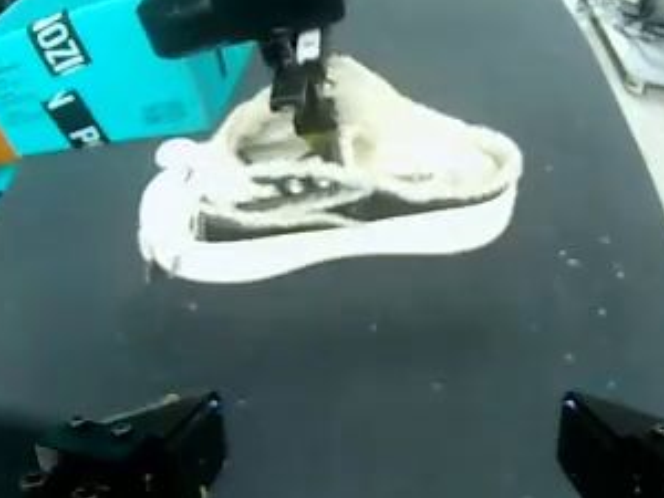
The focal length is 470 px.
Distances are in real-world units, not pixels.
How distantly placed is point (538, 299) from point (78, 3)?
0.684 m

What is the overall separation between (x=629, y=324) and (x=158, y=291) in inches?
13.46

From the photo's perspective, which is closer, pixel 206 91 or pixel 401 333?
pixel 401 333

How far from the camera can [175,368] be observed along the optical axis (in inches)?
11.81

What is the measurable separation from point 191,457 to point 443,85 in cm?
43.2

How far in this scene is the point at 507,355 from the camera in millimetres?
274

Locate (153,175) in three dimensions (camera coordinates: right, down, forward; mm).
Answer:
(-169, -67, 415)

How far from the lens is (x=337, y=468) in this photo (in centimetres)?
25.0

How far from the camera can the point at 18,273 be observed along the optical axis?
0.372 m

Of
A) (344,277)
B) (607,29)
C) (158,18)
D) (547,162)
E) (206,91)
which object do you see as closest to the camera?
(158,18)

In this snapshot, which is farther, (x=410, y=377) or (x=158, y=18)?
(x=410, y=377)

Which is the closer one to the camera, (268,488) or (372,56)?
(268,488)

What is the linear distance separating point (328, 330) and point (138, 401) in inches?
5.55

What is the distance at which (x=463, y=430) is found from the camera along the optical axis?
0.251m

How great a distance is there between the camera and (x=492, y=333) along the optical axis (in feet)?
0.934

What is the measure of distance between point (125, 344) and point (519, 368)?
0.272 metres

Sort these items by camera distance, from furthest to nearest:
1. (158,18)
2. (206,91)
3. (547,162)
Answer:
(206,91)
(547,162)
(158,18)

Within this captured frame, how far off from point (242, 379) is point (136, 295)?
0.115 m

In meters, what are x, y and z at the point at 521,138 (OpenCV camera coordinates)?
(0.167, -0.100, 0.386)

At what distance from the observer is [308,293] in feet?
1.055

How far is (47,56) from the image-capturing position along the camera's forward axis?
36.3 centimetres

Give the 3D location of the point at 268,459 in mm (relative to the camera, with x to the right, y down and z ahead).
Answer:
(-40, 124, 257)

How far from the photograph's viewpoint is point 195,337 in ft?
1.024
